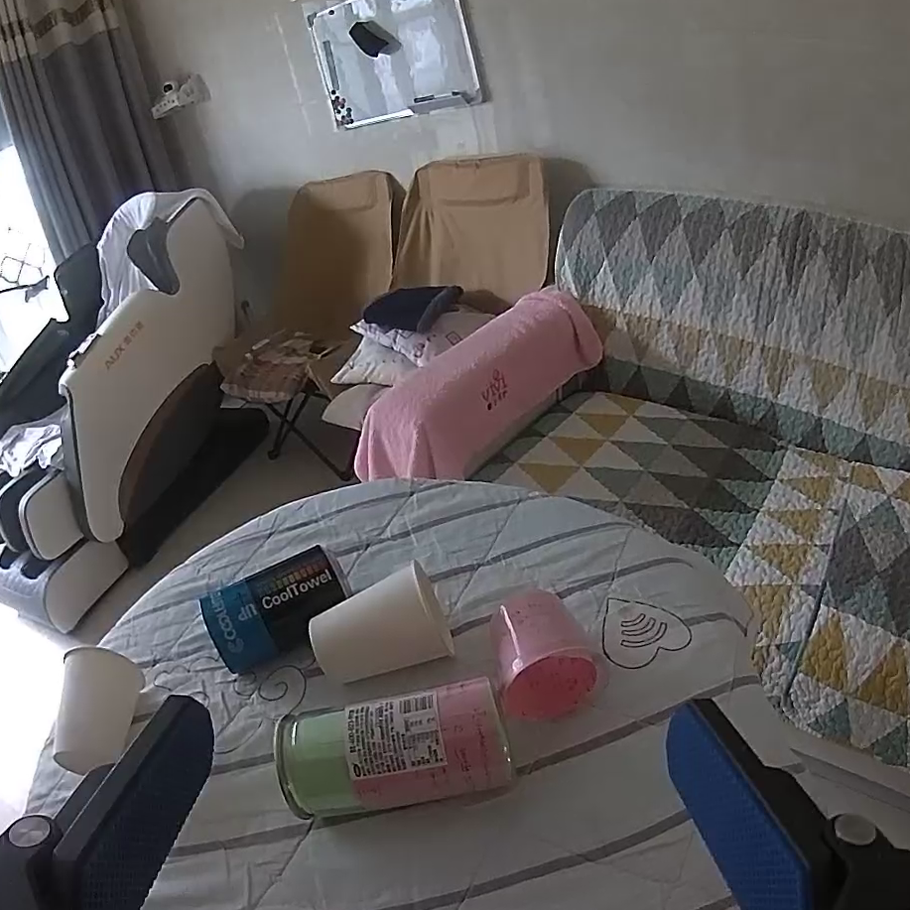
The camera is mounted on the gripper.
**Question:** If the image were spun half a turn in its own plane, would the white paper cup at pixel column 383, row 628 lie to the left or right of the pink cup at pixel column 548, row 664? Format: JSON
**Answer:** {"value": "right"}

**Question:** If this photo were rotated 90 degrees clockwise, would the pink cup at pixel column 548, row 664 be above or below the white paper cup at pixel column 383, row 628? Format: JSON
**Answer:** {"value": "below"}

